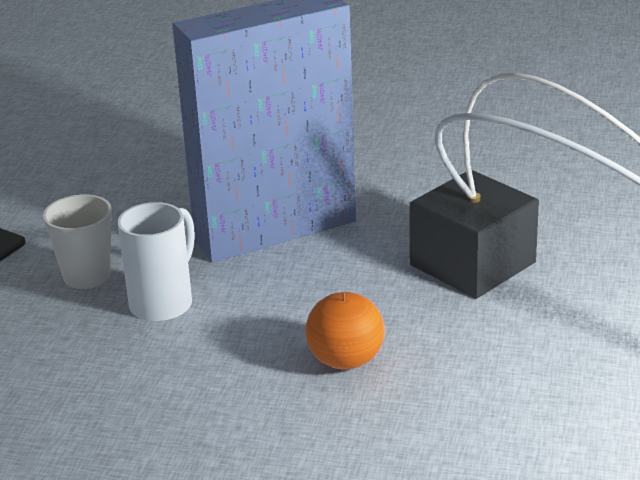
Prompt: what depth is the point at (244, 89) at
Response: 1.57 m

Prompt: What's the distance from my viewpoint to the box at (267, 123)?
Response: 1.60 m

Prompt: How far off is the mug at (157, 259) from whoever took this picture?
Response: 1.52 m

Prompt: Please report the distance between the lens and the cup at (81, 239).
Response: 1.58 m

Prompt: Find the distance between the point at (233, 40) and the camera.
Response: 1.53 m

